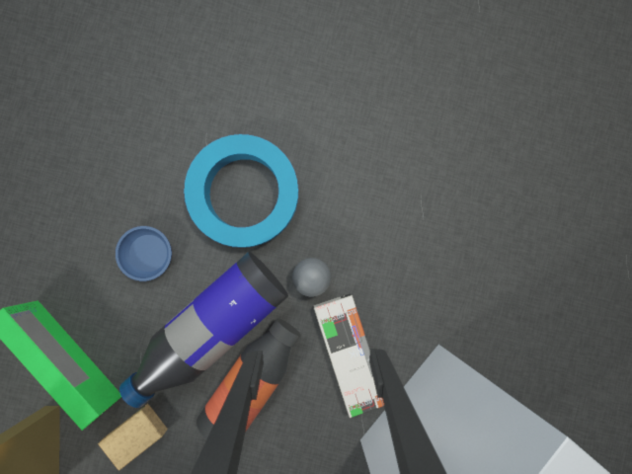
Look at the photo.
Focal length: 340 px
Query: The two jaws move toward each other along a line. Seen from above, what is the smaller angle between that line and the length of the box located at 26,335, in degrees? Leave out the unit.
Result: 50
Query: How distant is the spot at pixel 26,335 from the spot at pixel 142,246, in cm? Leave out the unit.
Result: 13
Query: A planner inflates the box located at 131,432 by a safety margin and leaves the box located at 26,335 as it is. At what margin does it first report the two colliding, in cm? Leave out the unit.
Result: 2
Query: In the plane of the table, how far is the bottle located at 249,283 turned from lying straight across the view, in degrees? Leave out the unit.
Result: 42
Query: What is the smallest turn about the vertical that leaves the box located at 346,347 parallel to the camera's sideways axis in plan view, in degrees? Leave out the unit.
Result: 72
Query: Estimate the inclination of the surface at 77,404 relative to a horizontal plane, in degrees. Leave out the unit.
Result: 0
